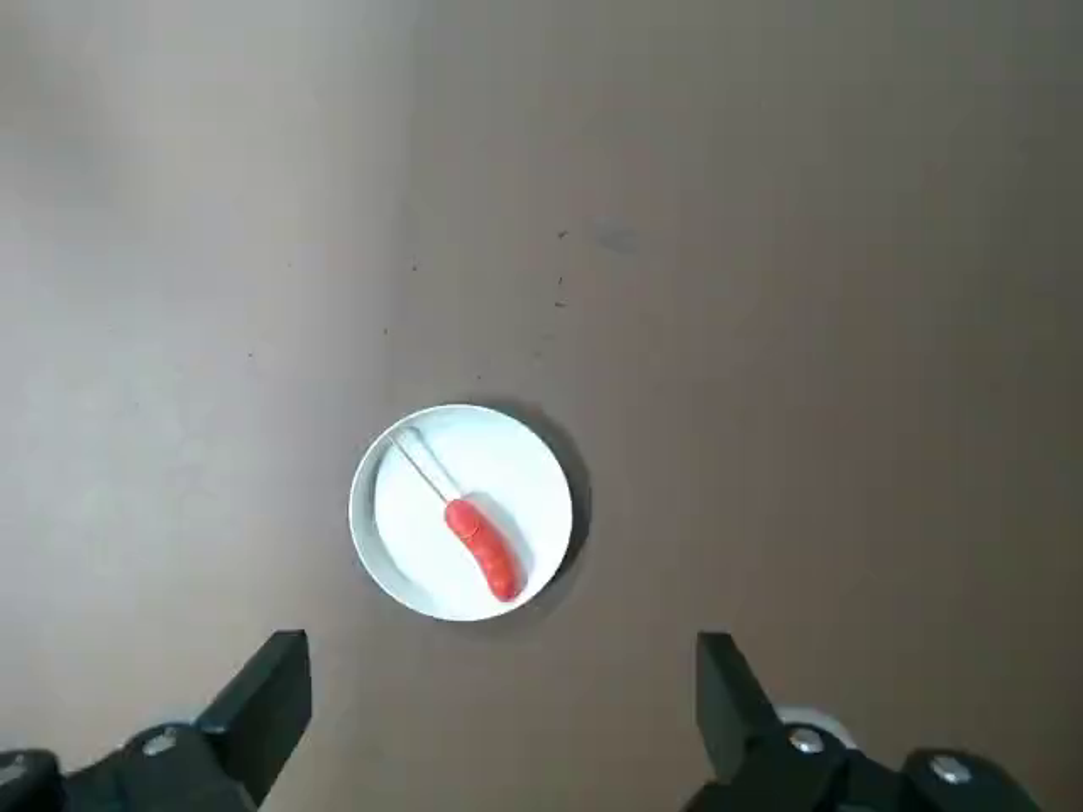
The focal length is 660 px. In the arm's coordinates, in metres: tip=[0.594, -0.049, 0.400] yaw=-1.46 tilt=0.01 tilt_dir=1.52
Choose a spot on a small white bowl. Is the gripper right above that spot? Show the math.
Small white bowl: at (498, 464)
Where the gripper would land: (541, 421)
Gap right in the image ≈ -0.036 m
Gap up in the image ≈ -0.035 m
Image right, in the arm's axes = (cos(yaw), sin(yaw)) = (cos(-1.46), sin(-1.46)) = (0.111, -0.994)
Image up, in the arm's axes = (-sin(yaw), cos(yaw)) = (0.994, 0.111)
Move = gap right · image right + gap up · image up = -0.036 · (0.111, -0.994) + (-0.035) · (0.994, 0.111) = (-0.039, 0.032) m
New position = tip + move = (0.594, -0.049) + (-0.039, 0.032) = (0.555, -0.017) m
Distance to move = √((-0.039)² + 0.032²) = 0.050 m
Lined up (within 0.02 m)? 0.050 ≥ 0.02, so no
